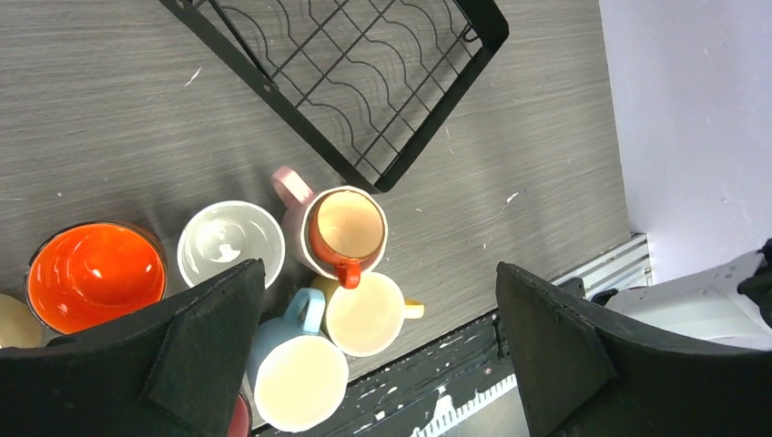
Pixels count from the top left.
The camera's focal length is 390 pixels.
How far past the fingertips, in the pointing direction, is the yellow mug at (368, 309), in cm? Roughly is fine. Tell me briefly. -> That'd be 10 cm.
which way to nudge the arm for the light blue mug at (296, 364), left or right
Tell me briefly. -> I'm going with left.
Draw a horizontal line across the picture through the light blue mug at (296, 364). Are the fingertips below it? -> No.
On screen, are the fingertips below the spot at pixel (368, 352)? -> No.
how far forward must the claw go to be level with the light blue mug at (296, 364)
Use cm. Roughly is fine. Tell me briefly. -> That'd be 4 cm.
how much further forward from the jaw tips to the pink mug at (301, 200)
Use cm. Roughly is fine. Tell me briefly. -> Approx. 15 cm.
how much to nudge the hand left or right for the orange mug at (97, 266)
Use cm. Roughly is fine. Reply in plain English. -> 25 cm to the left to line up with the orange mug at (97, 266).
